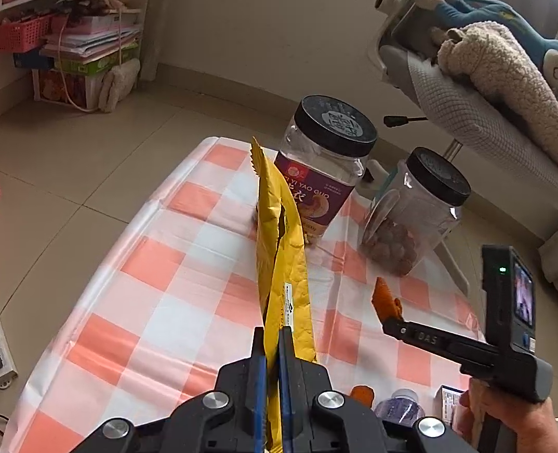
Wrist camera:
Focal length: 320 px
Input: Straight-line distance, the spot at pixel (503, 350) to the spot at pixel (139, 92)?
A. 194.3 cm
B. 131.9 cm
C. 89.6 cm
Output: B
Input: How far does the peel located at (383, 297) lie from the point of view of this shot?
A. 31.7 cm
B. 95.8 cm
C. 55.1 cm
Output: A
Input: In the actual world, the office chair located at (452, 104) is how far from the checked tablecloth located at (186, 300)?
A. 95.9 cm
B. 19.9 cm
C. 9.1 cm
D. 43.7 cm
Output: D
Input: Need depth of the office chair located at (452, 104) from the camera.
A. 19.6 cm
B. 39.2 cm
Output: B
Input: what is distance of the checked tablecloth located at (186, 300) to the camera
A. 274.3 cm
B. 31.3 cm
C. 64.6 cm
D. 133.1 cm
Output: B
Input: How far from the camera would you say the spot at pixel (139, 92) is?
A. 64.4 cm
B. 110.1 cm
C. 188.3 cm
Output: B
Input: How far back from the lens is the spot at pixel (503, 350)?
A. 9.7 cm
B. 16.9 cm
Output: B
Input: Checking: how far is the spot at pixel (24, 100) from my camera right now?
A. 281.0 cm
B. 89.8 cm
C. 50.8 cm
D. 158.8 cm
Output: B
